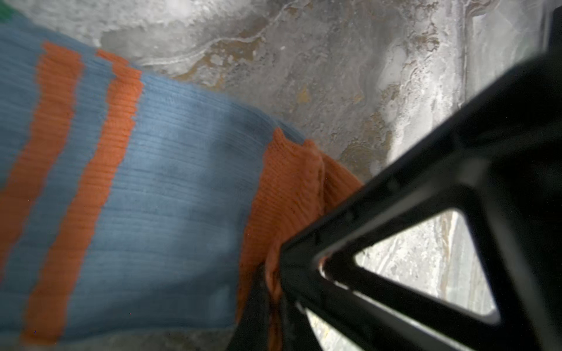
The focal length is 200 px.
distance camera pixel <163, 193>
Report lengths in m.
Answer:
0.079 meters
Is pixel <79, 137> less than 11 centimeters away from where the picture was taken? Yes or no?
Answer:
Yes
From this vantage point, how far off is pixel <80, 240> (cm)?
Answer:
6.8 centimeters
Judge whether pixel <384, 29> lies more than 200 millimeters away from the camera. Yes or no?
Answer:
No
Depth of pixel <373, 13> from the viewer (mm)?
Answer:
132 millimeters
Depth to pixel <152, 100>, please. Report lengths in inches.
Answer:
3.1 inches
